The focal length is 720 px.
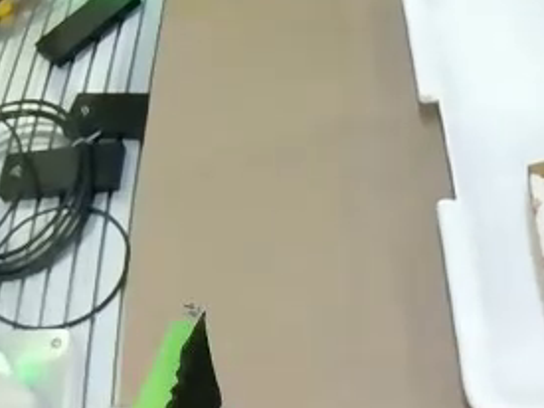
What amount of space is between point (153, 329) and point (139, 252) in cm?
7.0

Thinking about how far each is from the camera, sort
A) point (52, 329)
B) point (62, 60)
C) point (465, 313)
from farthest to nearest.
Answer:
point (62, 60) → point (52, 329) → point (465, 313)

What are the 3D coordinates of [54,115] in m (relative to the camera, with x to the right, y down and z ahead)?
(-0.264, -0.101, 0.838)

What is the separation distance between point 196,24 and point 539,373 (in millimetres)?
459

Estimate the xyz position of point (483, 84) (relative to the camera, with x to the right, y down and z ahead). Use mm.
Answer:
(179, -101, 585)

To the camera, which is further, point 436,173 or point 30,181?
point 30,181

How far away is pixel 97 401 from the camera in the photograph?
65.4 centimetres

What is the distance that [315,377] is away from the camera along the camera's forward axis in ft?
1.577

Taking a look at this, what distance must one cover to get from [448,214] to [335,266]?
9.1 centimetres

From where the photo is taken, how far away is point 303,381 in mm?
482

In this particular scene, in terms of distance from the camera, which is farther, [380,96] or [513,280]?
[380,96]

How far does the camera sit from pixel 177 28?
0.698m

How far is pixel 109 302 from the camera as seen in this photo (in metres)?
0.716

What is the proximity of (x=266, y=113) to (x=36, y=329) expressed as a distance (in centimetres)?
33.0

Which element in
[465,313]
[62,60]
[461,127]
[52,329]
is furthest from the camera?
[62,60]

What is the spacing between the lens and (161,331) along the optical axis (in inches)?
20.57

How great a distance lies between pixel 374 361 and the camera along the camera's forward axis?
478mm

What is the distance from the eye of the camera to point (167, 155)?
2.006ft

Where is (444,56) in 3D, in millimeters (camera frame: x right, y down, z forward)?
(151, -130, 610)

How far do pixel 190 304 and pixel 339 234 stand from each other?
0.122m

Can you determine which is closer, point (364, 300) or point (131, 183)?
point (364, 300)

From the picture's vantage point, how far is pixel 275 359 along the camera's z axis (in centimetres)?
49.5

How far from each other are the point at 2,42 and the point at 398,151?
66.3 centimetres
